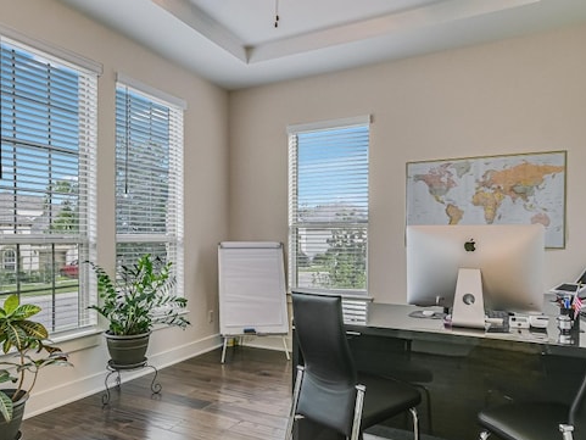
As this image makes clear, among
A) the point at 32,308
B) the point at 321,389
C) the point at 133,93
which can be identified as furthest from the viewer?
the point at 133,93

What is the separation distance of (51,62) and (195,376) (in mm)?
2802

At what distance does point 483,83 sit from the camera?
4.01 metres

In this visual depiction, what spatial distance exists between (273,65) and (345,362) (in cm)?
332

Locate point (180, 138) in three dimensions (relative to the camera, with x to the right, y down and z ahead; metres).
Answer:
(-1.15, -0.83, 4.45)

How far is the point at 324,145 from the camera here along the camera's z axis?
4.71 meters

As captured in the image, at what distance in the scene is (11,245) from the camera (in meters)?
2.92

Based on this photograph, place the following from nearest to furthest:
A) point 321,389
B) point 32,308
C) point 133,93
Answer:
1. point 321,389
2. point 32,308
3. point 133,93

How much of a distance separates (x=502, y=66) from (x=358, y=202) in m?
1.72

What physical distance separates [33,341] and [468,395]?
2.50 meters

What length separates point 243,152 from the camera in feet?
16.7

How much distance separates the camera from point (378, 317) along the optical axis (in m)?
2.50

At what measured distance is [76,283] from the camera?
11.1 feet

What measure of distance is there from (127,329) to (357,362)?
1.86 m

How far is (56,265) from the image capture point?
10.6ft

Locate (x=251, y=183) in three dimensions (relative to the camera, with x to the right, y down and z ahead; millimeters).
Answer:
(-482, -416, 5044)

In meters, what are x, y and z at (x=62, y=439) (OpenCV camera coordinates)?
(-1.42, 1.36, 2.60)

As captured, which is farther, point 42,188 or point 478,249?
point 42,188

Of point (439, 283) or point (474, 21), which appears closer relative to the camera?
point (439, 283)

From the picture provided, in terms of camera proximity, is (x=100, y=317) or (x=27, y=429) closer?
(x=27, y=429)

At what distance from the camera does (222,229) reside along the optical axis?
5063mm

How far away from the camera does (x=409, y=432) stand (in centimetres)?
247

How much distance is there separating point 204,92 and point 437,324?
11.8 feet
